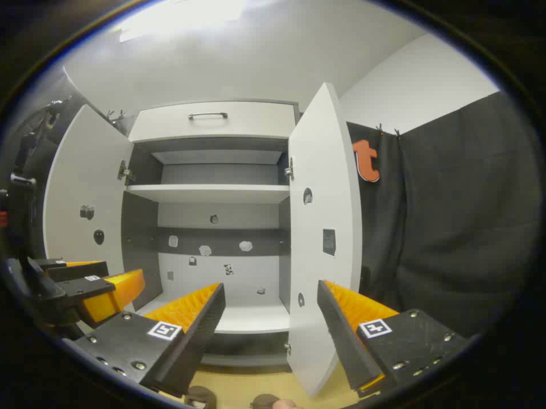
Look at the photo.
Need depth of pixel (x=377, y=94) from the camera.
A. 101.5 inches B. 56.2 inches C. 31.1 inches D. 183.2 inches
B
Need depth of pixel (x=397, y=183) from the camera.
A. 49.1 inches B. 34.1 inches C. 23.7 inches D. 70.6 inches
B
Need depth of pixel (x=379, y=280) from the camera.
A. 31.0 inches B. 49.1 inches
A
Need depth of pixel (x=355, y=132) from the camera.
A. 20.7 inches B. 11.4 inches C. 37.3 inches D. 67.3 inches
C
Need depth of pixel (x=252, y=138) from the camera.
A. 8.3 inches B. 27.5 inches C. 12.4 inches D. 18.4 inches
D
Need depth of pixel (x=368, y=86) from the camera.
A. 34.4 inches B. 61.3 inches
B
